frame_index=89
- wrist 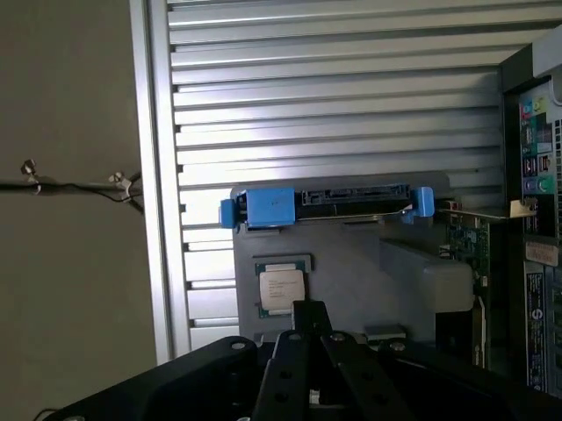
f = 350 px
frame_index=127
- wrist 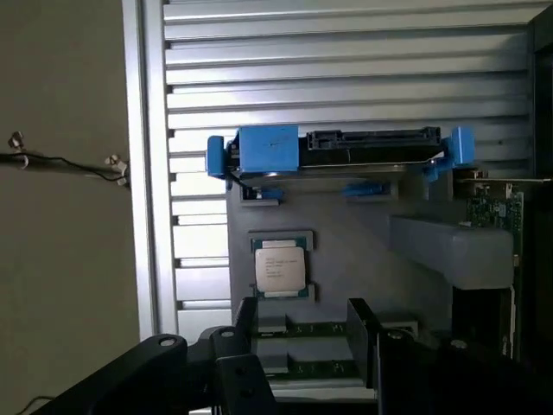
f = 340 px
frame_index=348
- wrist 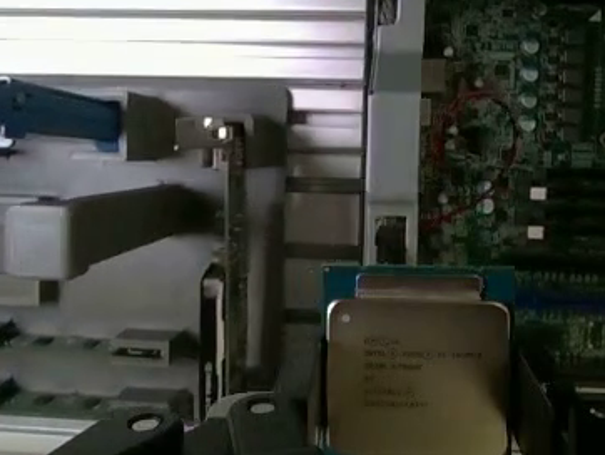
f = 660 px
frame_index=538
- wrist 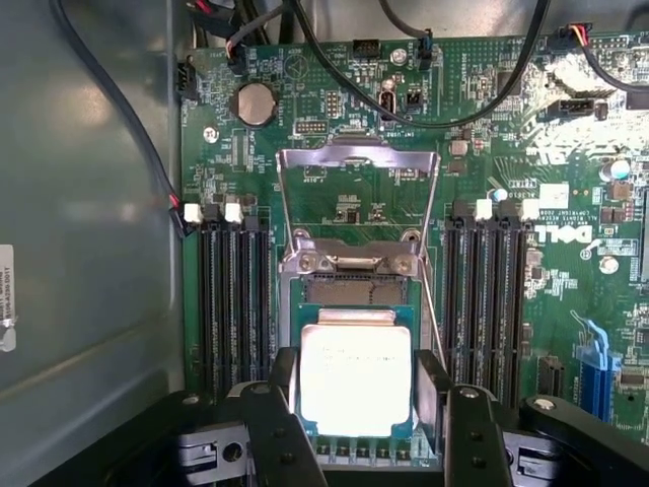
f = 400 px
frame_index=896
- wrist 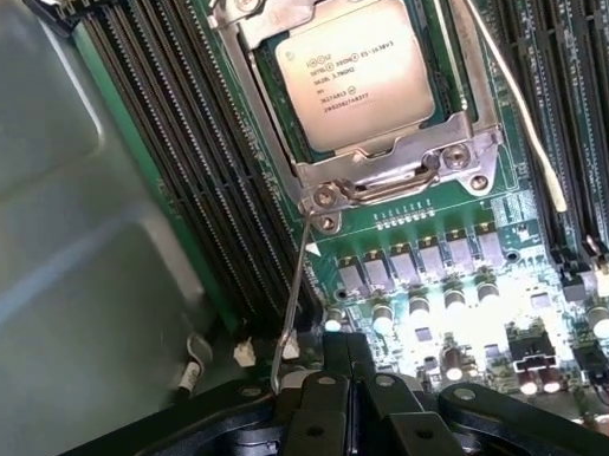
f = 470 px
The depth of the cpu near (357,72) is 14.4 cm.
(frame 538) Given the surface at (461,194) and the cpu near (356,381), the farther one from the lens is the surface at (461,194).
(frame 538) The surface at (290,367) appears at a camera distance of 13.0 cm.
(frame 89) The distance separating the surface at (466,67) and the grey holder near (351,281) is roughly 23.7 cm.
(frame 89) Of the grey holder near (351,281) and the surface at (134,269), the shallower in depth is the grey holder near (351,281).
